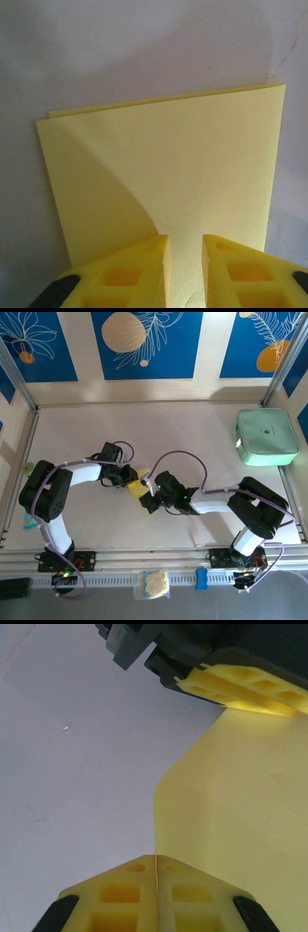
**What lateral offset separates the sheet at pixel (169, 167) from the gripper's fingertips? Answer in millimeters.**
I'd say 6 millimeters to the left.

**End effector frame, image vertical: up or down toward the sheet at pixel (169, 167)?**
Up, in the camera frame.

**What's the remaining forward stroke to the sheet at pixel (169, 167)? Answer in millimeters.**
Still 8 millimeters.

